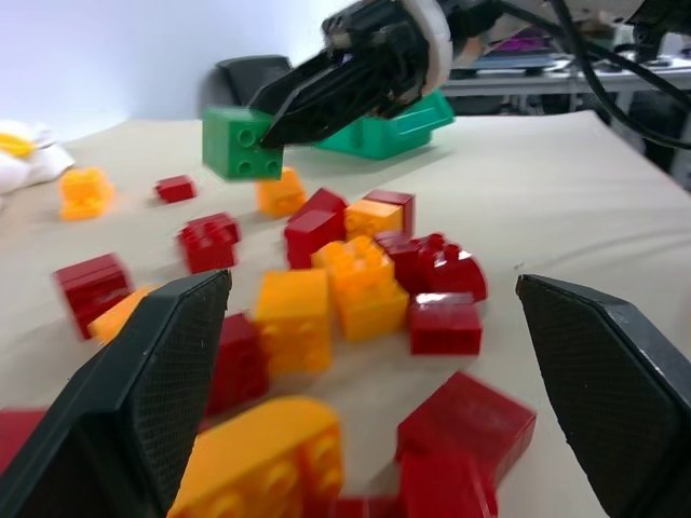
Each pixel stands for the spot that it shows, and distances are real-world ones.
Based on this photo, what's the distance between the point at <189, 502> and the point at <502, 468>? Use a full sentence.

The segment joining the point at <189, 502> and the point at <502, 468> has a length of 98 mm.

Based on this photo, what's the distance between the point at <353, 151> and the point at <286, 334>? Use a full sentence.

The segment joining the point at <353, 151> and the point at <286, 334> has a length of 374 mm.

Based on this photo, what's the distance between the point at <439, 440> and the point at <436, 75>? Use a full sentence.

The segment joining the point at <439, 440> and the point at <436, 75> has a length of 184 mm.

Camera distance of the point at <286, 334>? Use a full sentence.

In this image, the depth of the point at <286, 334> is roughly 189 mm.

